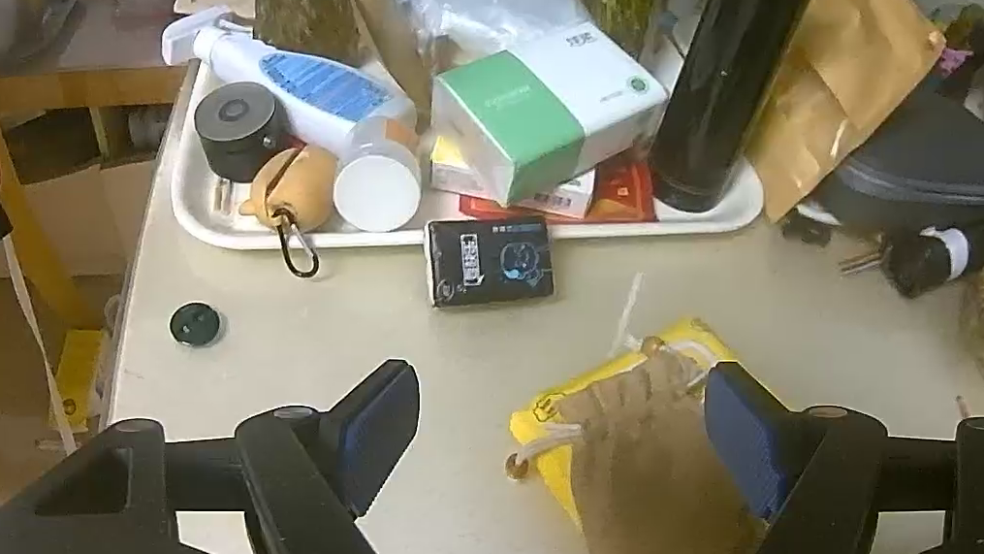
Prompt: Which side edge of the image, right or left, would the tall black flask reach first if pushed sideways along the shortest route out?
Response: right

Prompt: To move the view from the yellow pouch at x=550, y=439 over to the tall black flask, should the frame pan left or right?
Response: right

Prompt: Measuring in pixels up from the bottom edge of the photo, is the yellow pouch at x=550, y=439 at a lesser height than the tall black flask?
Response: yes

